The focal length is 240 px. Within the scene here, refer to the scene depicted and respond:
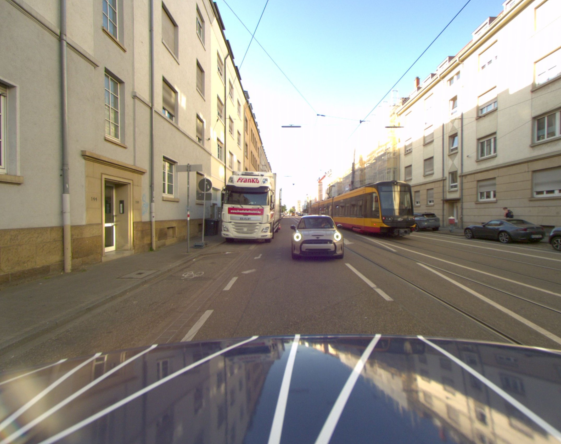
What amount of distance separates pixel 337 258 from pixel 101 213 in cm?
692

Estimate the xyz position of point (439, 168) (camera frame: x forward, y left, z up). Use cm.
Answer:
(2187, -1550, 521)

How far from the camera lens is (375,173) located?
3374 cm

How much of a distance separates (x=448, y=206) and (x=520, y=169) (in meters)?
7.16

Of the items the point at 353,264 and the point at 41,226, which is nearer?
the point at 41,226

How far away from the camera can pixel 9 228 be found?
4960 millimetres

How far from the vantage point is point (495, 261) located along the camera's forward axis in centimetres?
755

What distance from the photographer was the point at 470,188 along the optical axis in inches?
706

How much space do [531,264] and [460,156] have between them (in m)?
16.0

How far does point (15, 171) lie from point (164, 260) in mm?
4255

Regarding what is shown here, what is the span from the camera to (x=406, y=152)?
92.8 ft

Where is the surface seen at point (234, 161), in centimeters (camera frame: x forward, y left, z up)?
(2378, 445, 594)

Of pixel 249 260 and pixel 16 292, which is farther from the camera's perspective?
pixel 249 260

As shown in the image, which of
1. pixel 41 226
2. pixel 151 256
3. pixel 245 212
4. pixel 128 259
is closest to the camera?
pixel 41 226

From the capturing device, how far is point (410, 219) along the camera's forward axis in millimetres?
11972

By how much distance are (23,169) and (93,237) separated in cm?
226

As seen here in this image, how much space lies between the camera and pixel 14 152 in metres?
4.98

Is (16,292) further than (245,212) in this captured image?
No

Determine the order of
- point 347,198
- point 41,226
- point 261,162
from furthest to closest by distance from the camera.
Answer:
point 261,162, point 347,198, point 41,226

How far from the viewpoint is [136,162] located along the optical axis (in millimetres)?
8645

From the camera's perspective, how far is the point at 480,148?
17.1 meters

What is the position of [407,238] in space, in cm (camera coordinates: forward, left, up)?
(1157, -646, -82)

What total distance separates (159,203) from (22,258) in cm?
529
